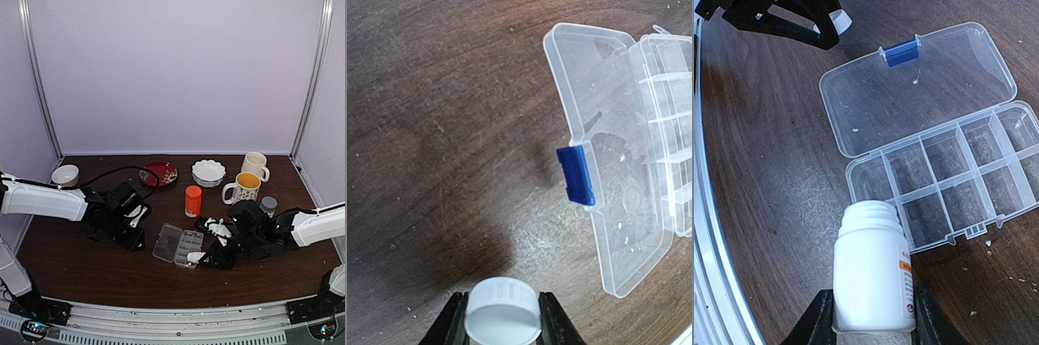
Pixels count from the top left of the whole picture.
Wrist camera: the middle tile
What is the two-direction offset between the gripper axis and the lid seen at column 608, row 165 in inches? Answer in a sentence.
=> To line the gripper up with the lid seen at column 608, row 165, it should move 2.3in to the right and 1.7in up.
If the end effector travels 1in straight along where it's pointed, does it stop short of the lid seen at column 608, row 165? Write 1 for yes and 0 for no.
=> 1
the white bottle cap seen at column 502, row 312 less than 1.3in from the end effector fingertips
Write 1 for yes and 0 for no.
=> 1
